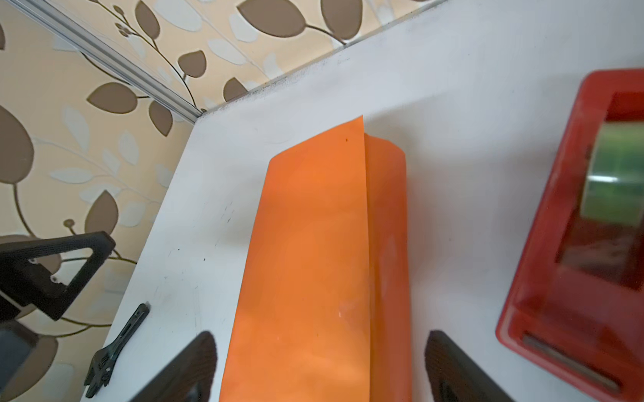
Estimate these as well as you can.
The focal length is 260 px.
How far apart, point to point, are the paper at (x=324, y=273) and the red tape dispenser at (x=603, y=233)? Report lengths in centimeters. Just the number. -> 15.2
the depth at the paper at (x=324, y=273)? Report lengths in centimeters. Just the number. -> 18.7
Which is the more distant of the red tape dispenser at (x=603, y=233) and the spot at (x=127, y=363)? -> spot at (x=127, y=363)
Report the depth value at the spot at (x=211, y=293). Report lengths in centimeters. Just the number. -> 38.7
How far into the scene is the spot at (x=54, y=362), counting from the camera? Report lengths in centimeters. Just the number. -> 54.2
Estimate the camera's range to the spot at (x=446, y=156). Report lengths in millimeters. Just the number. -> 244
